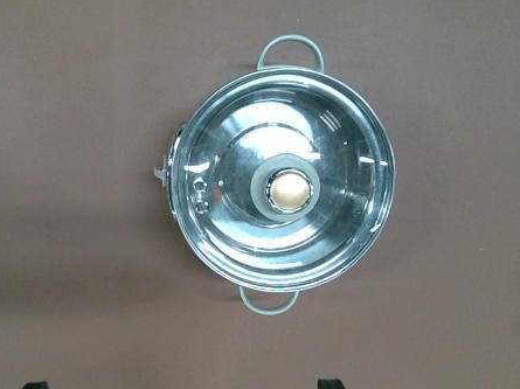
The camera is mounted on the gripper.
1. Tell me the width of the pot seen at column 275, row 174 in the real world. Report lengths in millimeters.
Approximately 239 mm.
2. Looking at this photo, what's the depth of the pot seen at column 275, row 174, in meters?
Its depth is about 0.438 m.
